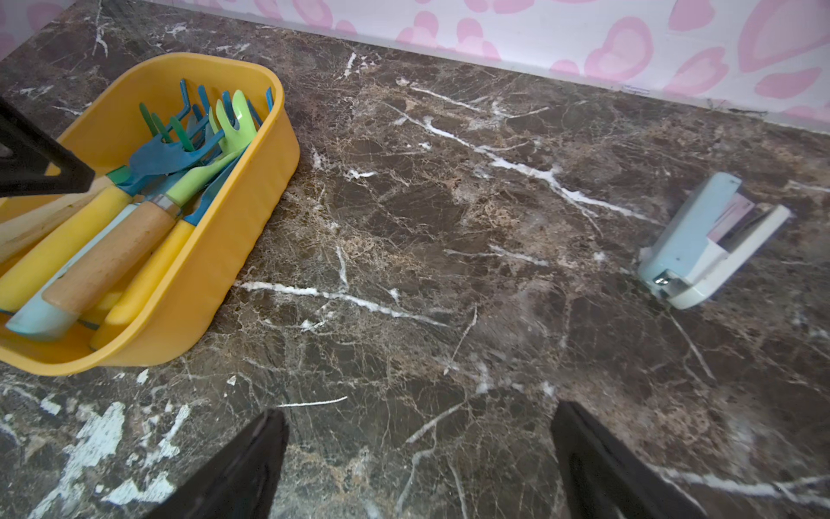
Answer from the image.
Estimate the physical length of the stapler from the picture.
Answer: Approximately 9.5 cm.
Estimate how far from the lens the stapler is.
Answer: Looks like 19.9 cm.
